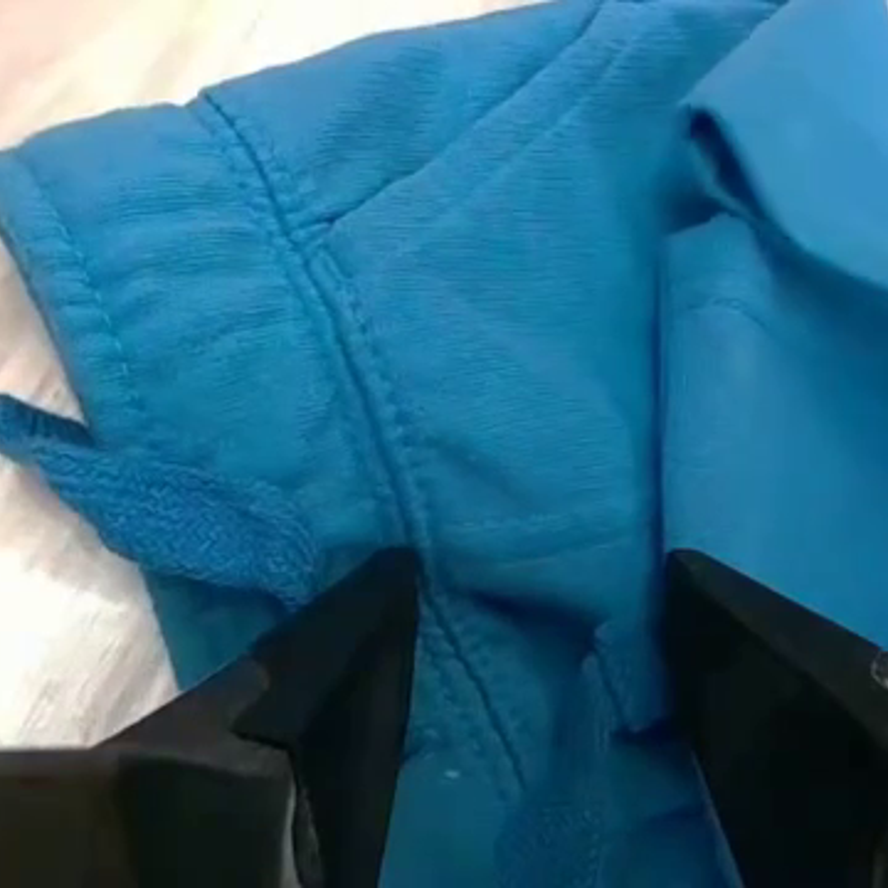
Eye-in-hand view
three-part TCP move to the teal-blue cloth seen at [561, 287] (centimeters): 0.6 to the right, 3.6 up, 3.4 forward
